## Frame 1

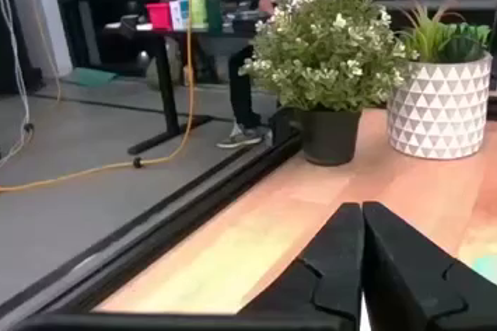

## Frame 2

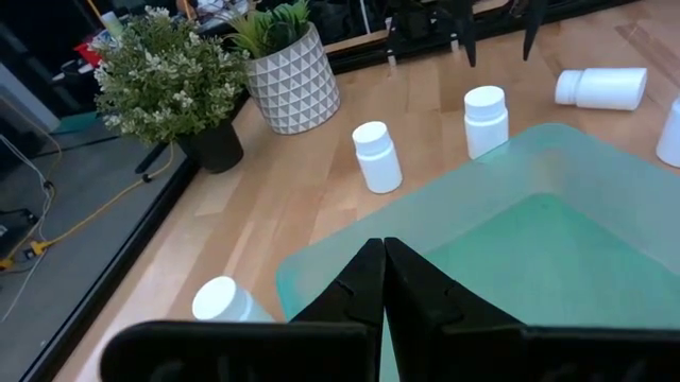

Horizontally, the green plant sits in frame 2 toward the left.
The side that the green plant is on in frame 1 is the right.
